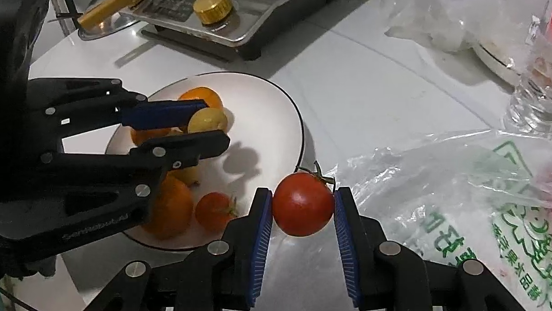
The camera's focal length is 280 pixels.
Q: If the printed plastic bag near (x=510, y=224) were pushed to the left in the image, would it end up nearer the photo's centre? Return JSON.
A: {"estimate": "yes"}
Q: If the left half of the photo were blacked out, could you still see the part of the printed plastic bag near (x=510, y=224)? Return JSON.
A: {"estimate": "yes"}
